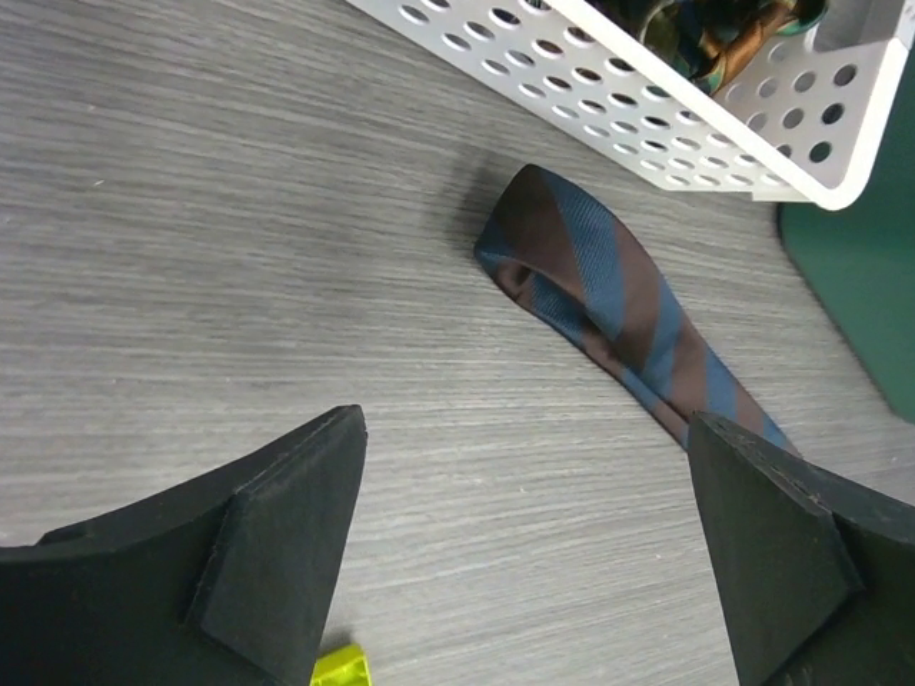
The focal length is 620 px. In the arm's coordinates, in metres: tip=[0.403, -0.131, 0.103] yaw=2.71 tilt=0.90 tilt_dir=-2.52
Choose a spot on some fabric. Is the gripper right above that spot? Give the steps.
Fabric: at (562, 256)
Spot straight below the gripper: (396, 370)
Offset right in the picture ≈ 0.043 m
Offset up in the picture ≈ 0.041 m
Picture right, in the arm's axes = (cos(yaw), sin(yaw)) = (cos(2.71), sin(2.71)) = (-0.908, 0.418)
Picture up, in the arm's axes = (-sin(yaw), cos(yaw)) = (-0.418, -0.908)
Move = offset right × picture right + offset up × picture up = 0.043 × (-0.908, 0.418) + 0.041 × (-0.418, -0.908) = (-0.056, -0.019) m
Goal = tip + move = (0.403, -0.131) + (-0.056, -0.019) = (0.347, -0.150) m
Length of the move = √((-0.056)² + (-0.019)²) = 0.059 m
Lined up (within 0.02 m)? 0.059 ≥ 0.02, so no
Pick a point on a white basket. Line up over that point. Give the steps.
White basket: at (781, 100)
Spot straight below the gripper: (396, 370)
Offset right in the picture ≈ 0.137 m
Offset up in the picture ≈ 0.102 m
Picture right, in the arm's axes = (cos(yaw), sin(yaw)) = (cos(2.71), sin(2.71)) = (-0.908, 0.418)
Picture up, in the arm's axes = (-sin(yaw), cos(yaw)) = (-0.418, -0.908)
Move = offset right × picture right + offset up × picture up = 0.137 × (-0.908, 0.418) + 0.102 × (-0.418, -0.908) = (-0.167, -0.035) m
Goal = tip + move = (0.403, -0.131) + (-0.167, -0.035) = (0.236, -0.166) m
Length of the move = √((-0.167)² + (-0.035)²) = 0.171 m
Already lined up (within 0.02 m)? 0.171 ≥ 0.02, so no
